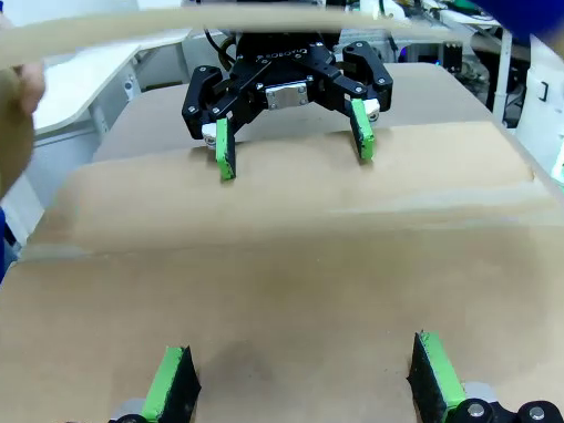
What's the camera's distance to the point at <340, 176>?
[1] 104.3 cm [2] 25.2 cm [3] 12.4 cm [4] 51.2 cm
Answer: 2
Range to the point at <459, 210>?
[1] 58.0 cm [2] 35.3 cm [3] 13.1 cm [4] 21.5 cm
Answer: 4
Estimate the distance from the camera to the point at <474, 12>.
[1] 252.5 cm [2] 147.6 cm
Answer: 2
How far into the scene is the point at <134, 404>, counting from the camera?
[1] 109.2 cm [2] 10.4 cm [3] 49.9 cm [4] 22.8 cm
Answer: 2
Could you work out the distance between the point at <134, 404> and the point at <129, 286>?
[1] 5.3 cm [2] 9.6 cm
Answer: 2
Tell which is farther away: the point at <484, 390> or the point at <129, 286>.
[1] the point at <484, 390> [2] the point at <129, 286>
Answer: 2
